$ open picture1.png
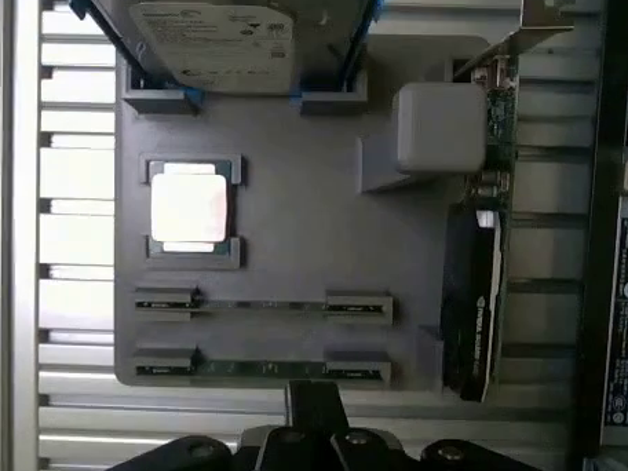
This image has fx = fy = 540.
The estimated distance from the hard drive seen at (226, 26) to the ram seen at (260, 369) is 19 centimetres.
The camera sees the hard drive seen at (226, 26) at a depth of 21 centimetres.
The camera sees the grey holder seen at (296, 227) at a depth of 32 centimetres.
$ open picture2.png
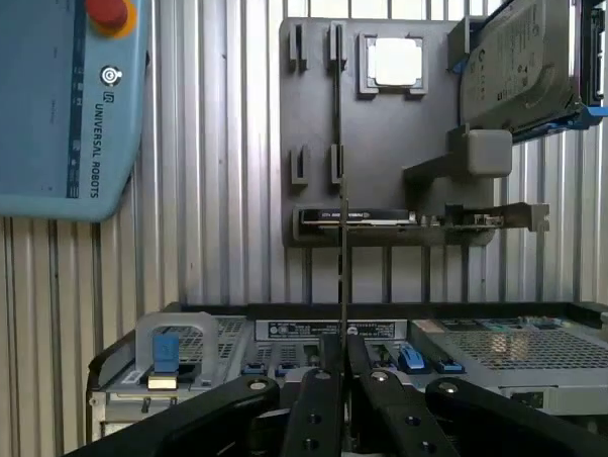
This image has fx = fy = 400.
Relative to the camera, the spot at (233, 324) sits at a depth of 36 centimetres.
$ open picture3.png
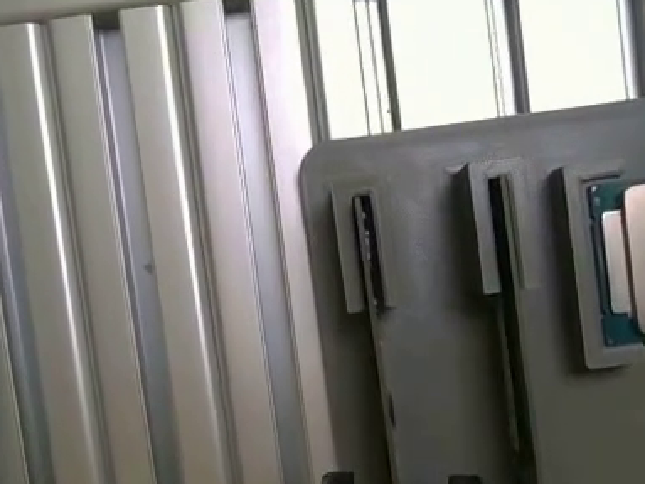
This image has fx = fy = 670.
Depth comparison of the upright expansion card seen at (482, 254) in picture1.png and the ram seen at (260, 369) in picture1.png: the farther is the ram.
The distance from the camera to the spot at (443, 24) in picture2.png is 38 centimetres.
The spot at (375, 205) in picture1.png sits 32 centimetres from the camera.
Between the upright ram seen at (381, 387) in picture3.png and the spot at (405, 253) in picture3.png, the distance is 4 centimetres.
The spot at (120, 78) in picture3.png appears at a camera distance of 22 centimetres.
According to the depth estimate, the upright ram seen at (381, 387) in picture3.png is 18 centimetres from the camera.
